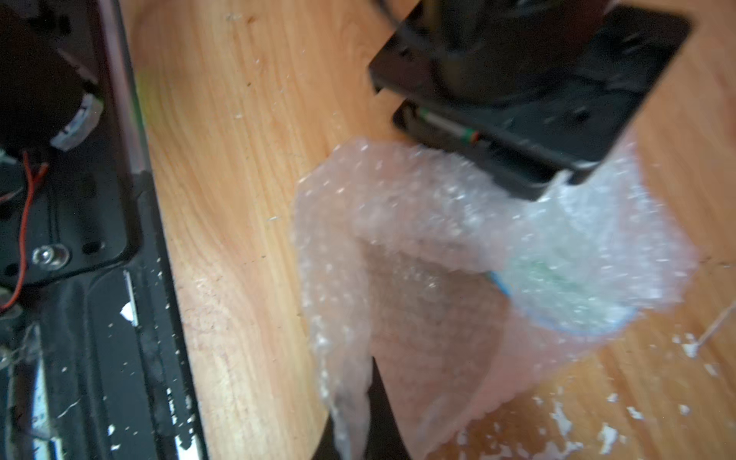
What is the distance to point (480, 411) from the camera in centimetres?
16.5

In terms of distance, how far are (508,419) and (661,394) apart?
0.13 meters

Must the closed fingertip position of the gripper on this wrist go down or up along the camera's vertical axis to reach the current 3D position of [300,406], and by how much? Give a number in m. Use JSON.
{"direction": "down", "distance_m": 0.048}

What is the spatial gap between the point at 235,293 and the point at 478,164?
0.15m

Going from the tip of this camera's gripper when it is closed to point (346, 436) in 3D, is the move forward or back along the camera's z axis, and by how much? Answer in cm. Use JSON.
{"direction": "back", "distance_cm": 3.3}

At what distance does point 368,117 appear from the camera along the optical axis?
0.20 metres

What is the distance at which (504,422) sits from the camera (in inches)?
6.54

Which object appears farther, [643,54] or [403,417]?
[403,417]

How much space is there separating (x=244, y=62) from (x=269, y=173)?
3.47 inches

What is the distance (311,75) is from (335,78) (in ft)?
0.06

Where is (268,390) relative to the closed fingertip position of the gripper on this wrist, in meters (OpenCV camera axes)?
(-0.054, 0.039, 0.055)

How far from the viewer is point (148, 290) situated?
0.498 ft

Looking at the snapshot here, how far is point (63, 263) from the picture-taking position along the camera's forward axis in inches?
5.58

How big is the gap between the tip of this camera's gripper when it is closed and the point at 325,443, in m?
0.04

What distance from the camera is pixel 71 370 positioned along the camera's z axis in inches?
5.39

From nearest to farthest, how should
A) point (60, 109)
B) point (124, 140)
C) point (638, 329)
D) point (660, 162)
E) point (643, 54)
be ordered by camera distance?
point (643, 54) < point (60, 109) < point (124, 140) < point (638, 329) < point (660, 162)

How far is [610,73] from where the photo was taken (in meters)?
0.09

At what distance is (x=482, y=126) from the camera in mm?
100

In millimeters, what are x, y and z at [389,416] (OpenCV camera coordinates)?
(7, 47, 67)

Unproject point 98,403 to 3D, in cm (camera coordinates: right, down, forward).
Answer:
(-13.9, 8.8, 13.6)

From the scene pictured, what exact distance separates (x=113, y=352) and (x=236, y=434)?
8.0 centimetres

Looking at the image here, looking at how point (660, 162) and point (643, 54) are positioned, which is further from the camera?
point (660, 162)

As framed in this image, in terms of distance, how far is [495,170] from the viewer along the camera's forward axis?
11.5 centimetres

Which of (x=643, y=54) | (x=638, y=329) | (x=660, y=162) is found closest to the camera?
(x=643, y=54)

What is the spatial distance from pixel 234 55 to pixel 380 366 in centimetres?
23.3

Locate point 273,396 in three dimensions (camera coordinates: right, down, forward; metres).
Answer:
(-0.051, 0.093, 0.150)

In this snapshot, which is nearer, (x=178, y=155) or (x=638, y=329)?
(x=178, y=155)
